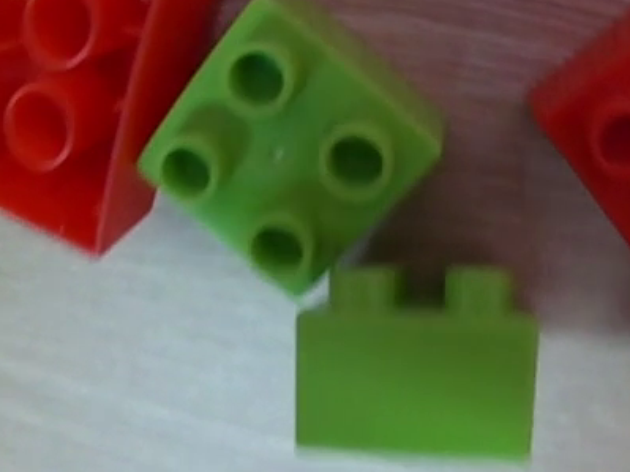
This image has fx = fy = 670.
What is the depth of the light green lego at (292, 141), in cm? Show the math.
Actual size ≈ 3.1 cm
Endpoints: (203, 67), (383, 216)
Size in pixels = sqrt((383 - 203)^2 + (216 - 67)^2) = 234 px
Distance = focal length * actual size / size in pixels = 670 * 3.1 / 234 = 8.9 cm
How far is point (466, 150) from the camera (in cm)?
10.1
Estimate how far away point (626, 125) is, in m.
0.08
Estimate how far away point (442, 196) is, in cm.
10.5
